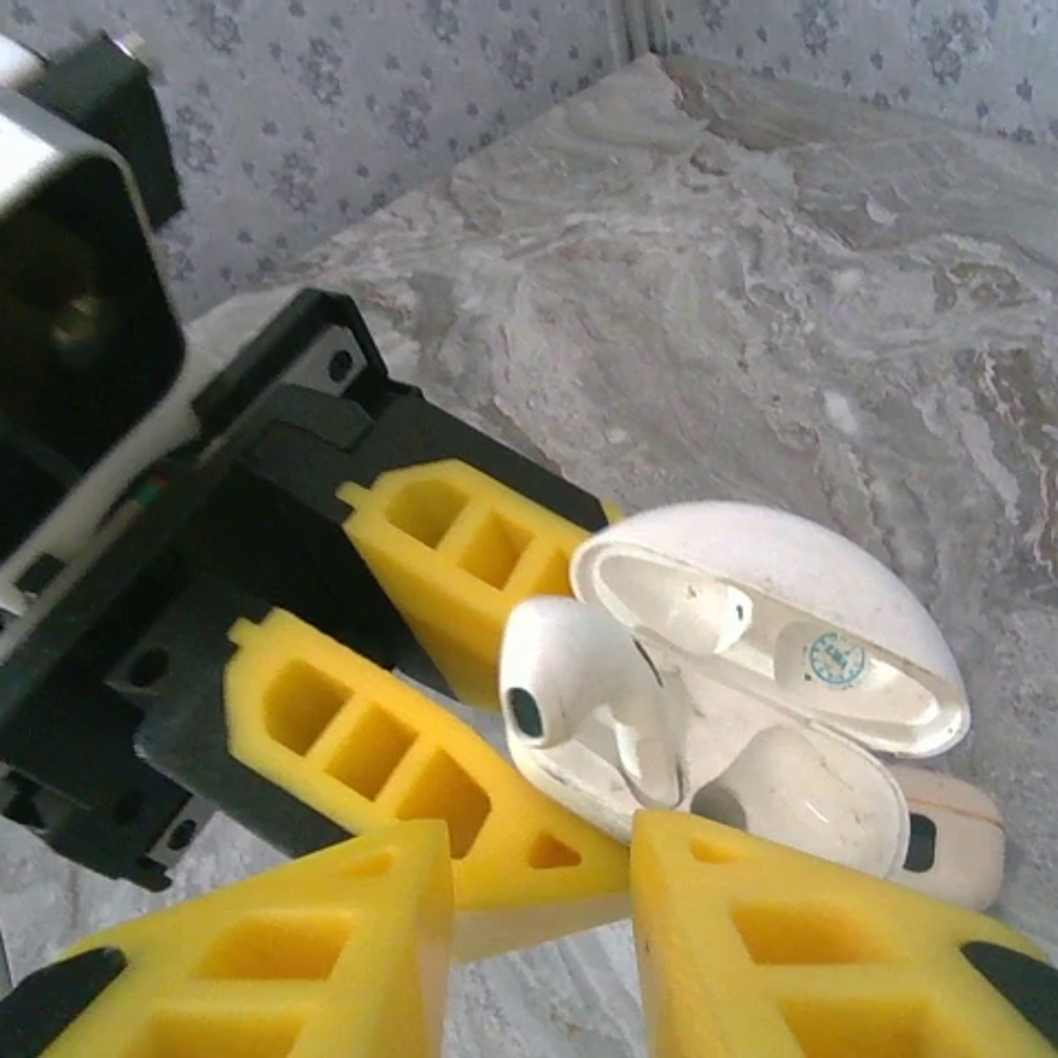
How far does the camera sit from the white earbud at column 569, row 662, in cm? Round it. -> Approximately 10 cm.
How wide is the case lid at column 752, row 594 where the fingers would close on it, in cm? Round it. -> Approximately 2 cm.
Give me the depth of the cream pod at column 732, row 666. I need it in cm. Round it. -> Approximately 11 cm.
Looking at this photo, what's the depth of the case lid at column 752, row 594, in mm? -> Approximately 97 mm.
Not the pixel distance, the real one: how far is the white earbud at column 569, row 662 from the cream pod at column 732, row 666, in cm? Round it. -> Approximately 2 cm.
